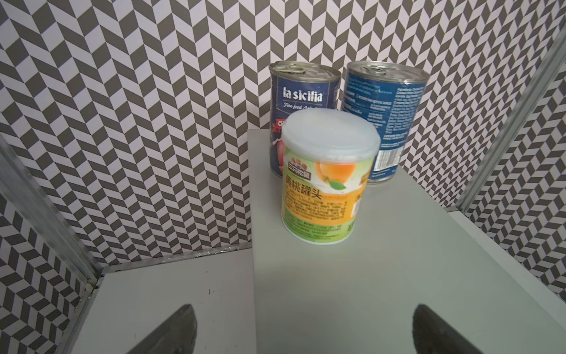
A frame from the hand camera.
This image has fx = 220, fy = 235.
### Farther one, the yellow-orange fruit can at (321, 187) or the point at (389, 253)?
The point at (389, 253) is more distant.

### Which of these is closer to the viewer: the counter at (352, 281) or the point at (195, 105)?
Looks like the counter at (352, 281).

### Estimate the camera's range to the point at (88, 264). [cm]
55.1 cm.

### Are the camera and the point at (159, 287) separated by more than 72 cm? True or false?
false

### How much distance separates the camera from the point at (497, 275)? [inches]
The point at (497, 275) sits about 6.5 in away.

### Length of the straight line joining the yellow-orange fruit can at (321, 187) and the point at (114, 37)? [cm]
About 41.2 cm, straight-line.

